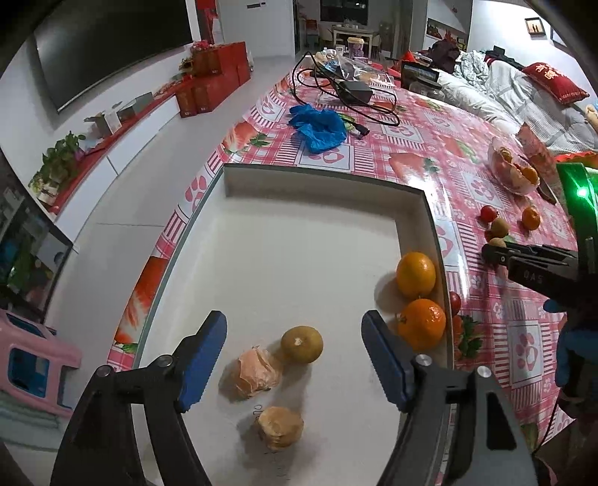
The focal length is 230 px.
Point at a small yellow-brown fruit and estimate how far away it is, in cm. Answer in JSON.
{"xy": [301, 344], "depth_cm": 13.5}
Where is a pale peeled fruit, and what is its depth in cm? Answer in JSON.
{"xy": [255, 372], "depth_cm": 12.2}
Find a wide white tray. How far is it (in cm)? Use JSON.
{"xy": [283, 254], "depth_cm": 19.6}
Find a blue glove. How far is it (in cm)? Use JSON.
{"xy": [317, 125], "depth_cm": 30.8}
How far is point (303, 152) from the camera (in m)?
0.29
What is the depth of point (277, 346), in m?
0.15
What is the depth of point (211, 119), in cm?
152.5
